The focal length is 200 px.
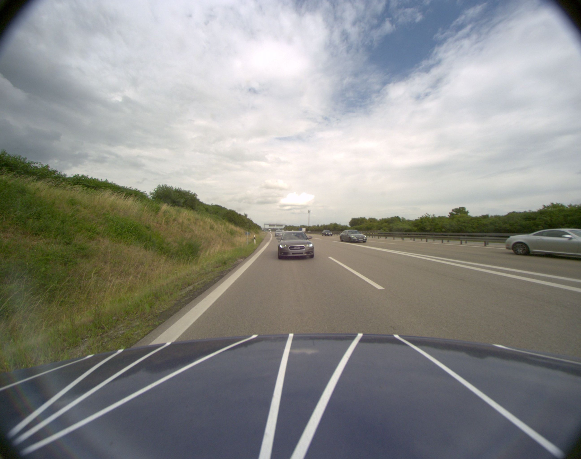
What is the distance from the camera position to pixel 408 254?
12.3 metres

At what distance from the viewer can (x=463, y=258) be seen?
10.4 m

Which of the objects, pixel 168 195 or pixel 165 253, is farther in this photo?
pixel 168 195

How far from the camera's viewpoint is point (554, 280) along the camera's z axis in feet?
19.2

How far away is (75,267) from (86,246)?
6.24ft

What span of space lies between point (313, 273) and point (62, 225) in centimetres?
1028

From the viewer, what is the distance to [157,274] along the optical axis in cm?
907

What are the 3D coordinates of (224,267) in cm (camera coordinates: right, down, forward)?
(-316, 166, 957)

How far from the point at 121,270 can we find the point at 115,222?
4.66 metres

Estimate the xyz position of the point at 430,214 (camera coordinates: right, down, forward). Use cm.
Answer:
(4600, -561, 6782)

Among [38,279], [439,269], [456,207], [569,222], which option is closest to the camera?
[38,279]

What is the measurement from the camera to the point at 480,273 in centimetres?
700

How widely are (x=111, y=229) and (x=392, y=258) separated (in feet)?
47.1

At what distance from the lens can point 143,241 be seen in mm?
10822

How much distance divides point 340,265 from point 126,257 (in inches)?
374

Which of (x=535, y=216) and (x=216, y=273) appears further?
(x=535, y=216)

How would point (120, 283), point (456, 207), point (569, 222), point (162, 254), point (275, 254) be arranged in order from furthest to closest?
point (456, 207), point (569, 222), point (275, 254), point (162, 254), point (120, 283)

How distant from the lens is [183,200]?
1602 inches

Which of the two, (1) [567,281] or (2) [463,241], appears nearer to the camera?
(1) [567,281]

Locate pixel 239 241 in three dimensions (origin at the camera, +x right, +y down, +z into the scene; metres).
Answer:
(-7.12, 1.36, 28.12)

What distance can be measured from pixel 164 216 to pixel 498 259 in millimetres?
22198

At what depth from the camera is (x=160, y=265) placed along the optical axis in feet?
32.2

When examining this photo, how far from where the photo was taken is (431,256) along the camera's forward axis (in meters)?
11.2
